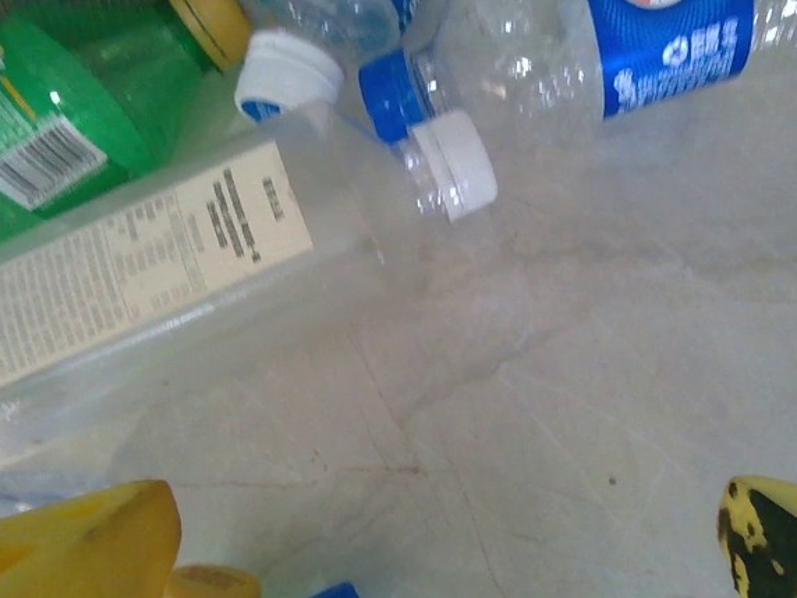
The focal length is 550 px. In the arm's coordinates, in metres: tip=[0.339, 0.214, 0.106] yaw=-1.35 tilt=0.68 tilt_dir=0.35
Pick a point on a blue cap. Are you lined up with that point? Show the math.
Blue cap: at (393, 101)
Where the gripper would land, going straight down: (474, 464)
Offset right in the picture ~ -0.021 m
Offset up in the picture ~ 0.112 m
Picture right, in the arm's axes = (cos(yaw), sin(yaw)) = (cos(-1.35), sin(-1.35)) = (0.219, -0.976)
Picture up, in the arm's axes = (-sin(yaw), cos(yaw)) = (0.976, 0.219)
Move = offset right * picture right + offset up * picture up = -0.021 * (0.219, -0.976) + 0.112 * (0.976, 0.219) = (0.105, 0.045) m
Goal = tip + move = (0.339, 0.214) + (0.105, 0.045) = (0.444, 0.259) m
Length of the move = sqrt(0.105**2 + 0.045**2) = 0.114 m
Lined up (within 0.02 m)? 0.114 >= 0.02, so no
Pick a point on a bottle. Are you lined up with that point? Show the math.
Bottle: at (330, 17)
Where the gripper would land, going straight down: (474, 464)
Offset right in the picture ~ -0.039 m
Offset up in the picture ~ 0.138 m
Picture right, in the arm's axes = (cos(yaw), sin(yaw)) = (cos(-1.35), sin(-1.35)) = (0.219, -0.976)
Picture up, in the arm's axes = (-sin(yaw), cos(yaw)) = (0.976, 0.219)
Move = offset right * picture right + offset up * picture up = -0.039 * (0.219, -0.976) + 0.138 * (0.976, 0.219) = (0.126, 0.068) m
Goal = tip + move = (0.339, 0.214) + (0.126, 0.068) = (0.465, 0.282) m
Length of the move = sqrt(0.126**2 + 0.068**2) = 0.143 m
Lined up (within 0.02 m)? 0.143 >= 0.02, so no
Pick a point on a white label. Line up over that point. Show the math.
White label: at (145, 264)
Where the gripper would land, going straight down: (474, 464)
Offset right in the picture ~ -0.084 m
Offset up in the picture ~ 0.056 m
Picture right, in the arm's axes = (cos(yaw), sin(yaw)) = (cos(-1.35), sin(-1.35)) = (0.219, -0.976)
Picture up, in the arm's axes = (-sin(yaw), cos(yaw)) = (0.976, 0.219)
Move = offset right * picture right + offset up * picture up = -0.084 * (0.219, -0.976) + 0.056 * (0.976, 0.219) = (0.036, 0.094) m
Goal = tip + move = (0.339, 0.214) + (0.036, 0.094) = (0.375, 0.308) m
Length of the move = sqrt(0.036**2 + 0.094**2) = 0.101 m
Lined up to begin with (within 0.02 m)? 0.101 >= 0.02, so no
